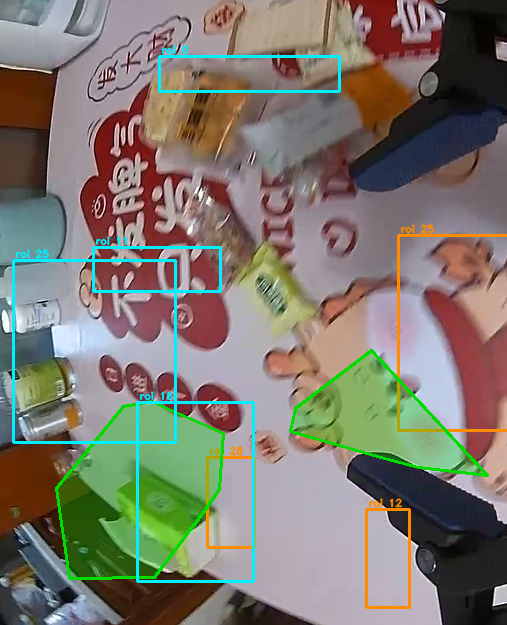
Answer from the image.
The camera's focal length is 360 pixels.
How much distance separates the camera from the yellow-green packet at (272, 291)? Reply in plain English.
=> The yellow-green packet at (272, 291) lies at roughly 29.6 cm from the camera.
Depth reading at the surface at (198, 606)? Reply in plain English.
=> The surface at (198, 606) appears at a camera distance of 96.2 cm.
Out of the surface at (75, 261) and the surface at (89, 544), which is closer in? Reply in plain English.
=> Between the surface at (75, 261) and the surface at (89, 544), the lens is nearest to the surface at (75, 261).
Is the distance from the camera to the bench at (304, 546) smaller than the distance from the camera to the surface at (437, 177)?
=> No
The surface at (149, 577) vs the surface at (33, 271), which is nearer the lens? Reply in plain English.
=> Of the two, the surface at (149, 577) and the surface at (33, 271), the one nearest the camera is the surface at (33, 271).
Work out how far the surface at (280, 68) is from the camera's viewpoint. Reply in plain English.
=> Seen from the camera, the surface at (280, 68) lies at a depth of 27.4 cm.
